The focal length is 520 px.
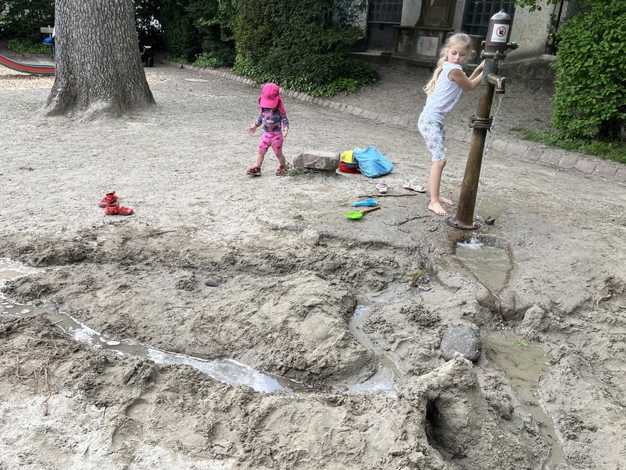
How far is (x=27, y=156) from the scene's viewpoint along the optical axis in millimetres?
6540

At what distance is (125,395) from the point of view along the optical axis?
2.56 meters

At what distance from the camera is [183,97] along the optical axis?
11.7m

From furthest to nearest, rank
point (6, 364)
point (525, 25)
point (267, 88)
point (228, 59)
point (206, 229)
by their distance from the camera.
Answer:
point (228, 59) > point (525, 25) > point (267, 88) > point (206, 229) > point (6, 364)

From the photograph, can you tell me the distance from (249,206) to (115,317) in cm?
206

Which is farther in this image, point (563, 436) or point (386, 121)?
point (386, 121)

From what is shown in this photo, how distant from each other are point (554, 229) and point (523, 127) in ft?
16.6

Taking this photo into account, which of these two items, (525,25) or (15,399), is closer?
(15,399)

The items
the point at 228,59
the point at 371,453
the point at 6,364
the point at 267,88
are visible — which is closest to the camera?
the point at 371,453

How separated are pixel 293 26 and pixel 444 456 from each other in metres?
11.8

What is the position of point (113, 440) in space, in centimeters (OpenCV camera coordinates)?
(-88, 90, 228)

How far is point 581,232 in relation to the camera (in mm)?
4567

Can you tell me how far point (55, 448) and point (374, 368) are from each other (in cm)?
164

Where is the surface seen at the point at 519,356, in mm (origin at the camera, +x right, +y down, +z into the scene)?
(1220, 719, 3136)

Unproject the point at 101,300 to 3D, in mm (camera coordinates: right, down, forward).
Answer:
(-1391, 430, 3407)

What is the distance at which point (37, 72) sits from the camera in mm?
14543

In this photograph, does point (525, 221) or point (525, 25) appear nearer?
point (525, 221)

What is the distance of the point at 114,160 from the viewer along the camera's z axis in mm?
6552

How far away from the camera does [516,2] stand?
8241 mm

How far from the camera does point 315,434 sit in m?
2.31

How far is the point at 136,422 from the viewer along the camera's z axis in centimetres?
241

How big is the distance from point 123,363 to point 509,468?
196 centimetres

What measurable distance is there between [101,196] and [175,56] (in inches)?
636
